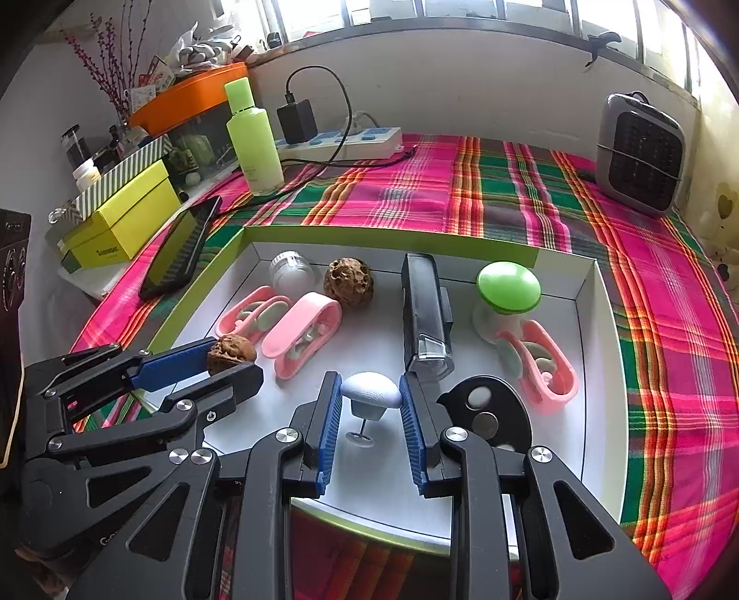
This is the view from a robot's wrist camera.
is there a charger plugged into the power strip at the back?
yes, a black one
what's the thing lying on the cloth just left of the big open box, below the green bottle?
a black smartphone
Tell me: pixel (588, 157) or pixel (352, 249), which is nearer the camera?
pixel (352, 249)
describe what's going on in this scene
robot grippers are reaching over a shallow white box with a green rim, and one is holding a small mushroom-shaped item. the box has pink clips, a walnut and other small items in it, and it sits on a bright plaid tablecloth. behind it are a bottle, a power strip, some storage boxes and a window.
If I'm looking through this camera, how far away is pixel (370, 111)? A rough figure will do.
~45 cm
Who's farther from the camera here, pixel (475, 267) or the white mushroom-shaped knob seen at (371, 393)?
pixel (475, 267)
